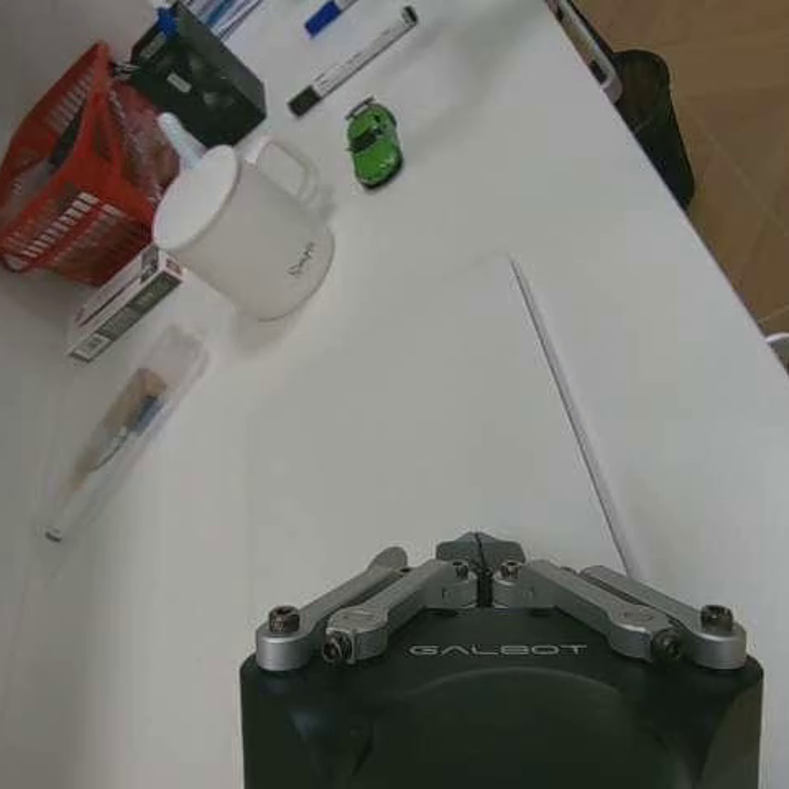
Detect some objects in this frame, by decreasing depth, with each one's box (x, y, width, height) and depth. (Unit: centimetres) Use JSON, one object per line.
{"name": "small white box", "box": [67, 245, 117, 117], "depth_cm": 60.4}
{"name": "black box", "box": [128, 3, 138, 143], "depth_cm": 60.2}
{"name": "marker pen", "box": [288, 7, 131, 110], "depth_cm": 59.5}
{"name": "clear plastic case", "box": [38, 325, 169, 216], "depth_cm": 53.0}
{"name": "green toy car", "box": [347, 97, 56, 92], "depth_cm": 48.1}
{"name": "white mug", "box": [153, 138, 181, 183], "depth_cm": 43.8}

